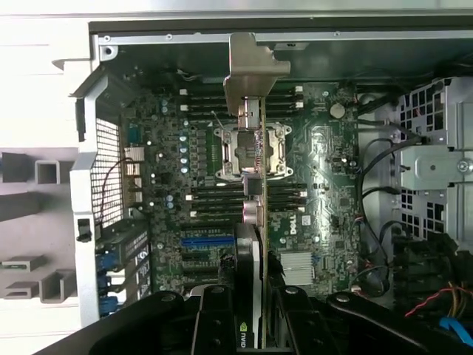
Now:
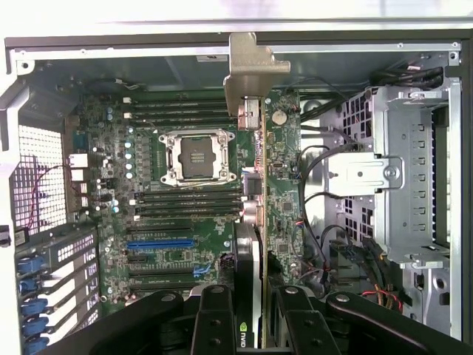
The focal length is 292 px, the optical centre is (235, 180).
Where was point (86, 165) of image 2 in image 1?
[142, 159]
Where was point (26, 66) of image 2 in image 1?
[109, 51]
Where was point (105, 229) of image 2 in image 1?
[157, 226]
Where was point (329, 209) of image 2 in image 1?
[384, 205]
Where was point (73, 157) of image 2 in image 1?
[129, 151]
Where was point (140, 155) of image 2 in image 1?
[195, 149]
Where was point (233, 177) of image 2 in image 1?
[289, 172]
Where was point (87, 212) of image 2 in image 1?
[141, 208]
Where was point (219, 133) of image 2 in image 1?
[276, 127]
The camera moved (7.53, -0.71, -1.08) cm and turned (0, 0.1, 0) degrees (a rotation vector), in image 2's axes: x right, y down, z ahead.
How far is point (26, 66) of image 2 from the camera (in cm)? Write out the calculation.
Same point in image 1: (109, 51)
Lens distortion: small
With the camera's turn undone = (109, 51) rotated by (0, -0.1, 0) degrees = (108, 51)
Shift in x = 108 - 26 = 82 px
Pixels from centre = 108 - 235 = -127 px
Depth = (focal length * move right - pixels from centre * move ahead) / shift = (292 * 7.53 - (-127) * (-1.08)) / 82 = (2198.76 - 137.16) / 82 = 2061.6 / 82 = 25.1 cm
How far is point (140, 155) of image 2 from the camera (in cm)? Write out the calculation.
Same point in image 1: (195, 149)
Lens distortion: small
With the camera's turn undone = (195, 149) rotated by (0, -0.1, 0) degrees = (194, 149)
Shift in x = 194 - 140 = 54 px
Pixels from centre = 194 - 235 = -41 px
Depth = (focal length * move right - pixels from centre * move ahead) / shift = (292 * 7.53 - (-41) * (-1.08)) / 54 = (2198.76 - 44.28) / 54 = 2154.48 / 54 = 39.9 cm
